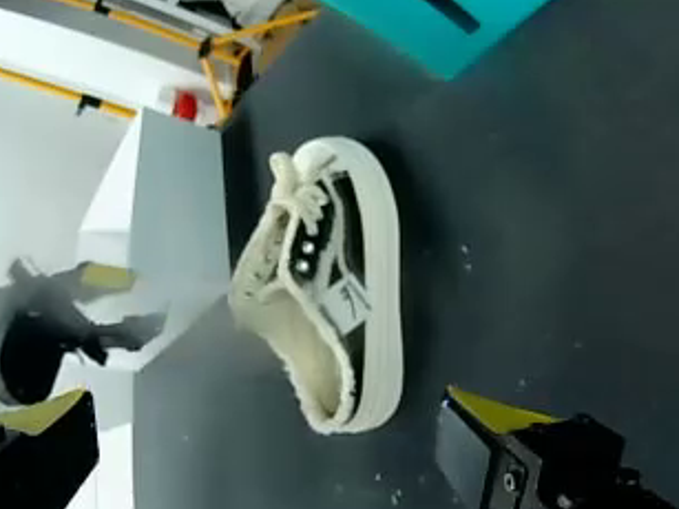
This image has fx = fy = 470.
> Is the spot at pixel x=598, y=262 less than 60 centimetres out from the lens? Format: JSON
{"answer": true}
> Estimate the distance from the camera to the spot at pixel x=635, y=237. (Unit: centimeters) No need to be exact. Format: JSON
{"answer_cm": 24}
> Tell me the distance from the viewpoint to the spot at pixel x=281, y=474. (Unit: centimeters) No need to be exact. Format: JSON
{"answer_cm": 43}
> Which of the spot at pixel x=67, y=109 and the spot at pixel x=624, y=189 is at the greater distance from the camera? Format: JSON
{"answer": "spot at pixel x=67, y=109"}
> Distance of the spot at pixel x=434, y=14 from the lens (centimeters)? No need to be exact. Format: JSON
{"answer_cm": 31}
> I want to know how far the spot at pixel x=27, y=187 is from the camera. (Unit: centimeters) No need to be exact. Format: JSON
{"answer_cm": 160}
